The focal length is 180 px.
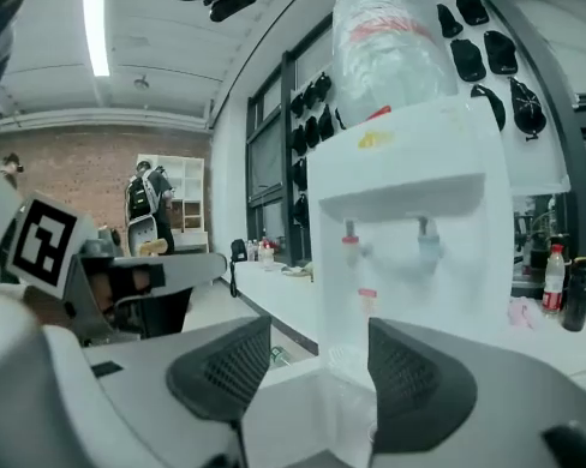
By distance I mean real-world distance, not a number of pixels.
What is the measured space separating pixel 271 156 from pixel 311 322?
155.5 cm

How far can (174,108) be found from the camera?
8.192 ft

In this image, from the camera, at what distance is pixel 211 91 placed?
231.8 cm

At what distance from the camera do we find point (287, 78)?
1461 mm

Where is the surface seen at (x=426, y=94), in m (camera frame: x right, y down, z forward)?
(0.212, -0.237, 0.203)

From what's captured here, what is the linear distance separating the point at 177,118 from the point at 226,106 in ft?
2.60

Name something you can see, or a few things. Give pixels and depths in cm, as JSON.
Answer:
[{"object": "dispenser", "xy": [408, 208], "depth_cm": 21.5}]

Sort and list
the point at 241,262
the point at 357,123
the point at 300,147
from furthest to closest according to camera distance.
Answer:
1. the point at 241,262
2. the point at 300,147
3. the point at 357,123

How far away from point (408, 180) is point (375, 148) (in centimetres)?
6.7

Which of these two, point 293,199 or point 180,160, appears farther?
point 180,160

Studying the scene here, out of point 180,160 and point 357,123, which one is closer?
point 357,123

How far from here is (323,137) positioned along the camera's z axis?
3.878ft

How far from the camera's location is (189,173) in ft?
8.73

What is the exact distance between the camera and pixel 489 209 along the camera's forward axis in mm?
123

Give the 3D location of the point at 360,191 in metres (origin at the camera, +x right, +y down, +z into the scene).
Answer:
(0.094, -0.060, 0.238)

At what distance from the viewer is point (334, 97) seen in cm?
108.8

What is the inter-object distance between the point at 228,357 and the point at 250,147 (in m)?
2.47

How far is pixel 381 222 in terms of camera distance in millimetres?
252
